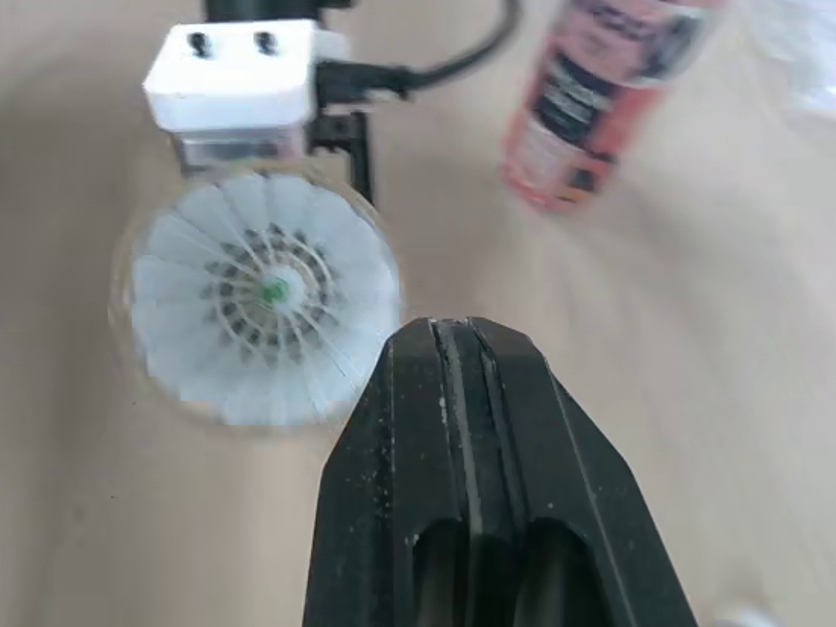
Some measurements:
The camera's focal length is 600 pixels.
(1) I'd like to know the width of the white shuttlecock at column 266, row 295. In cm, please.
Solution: 6.9
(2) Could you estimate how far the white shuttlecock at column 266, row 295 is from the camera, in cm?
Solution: 15.9
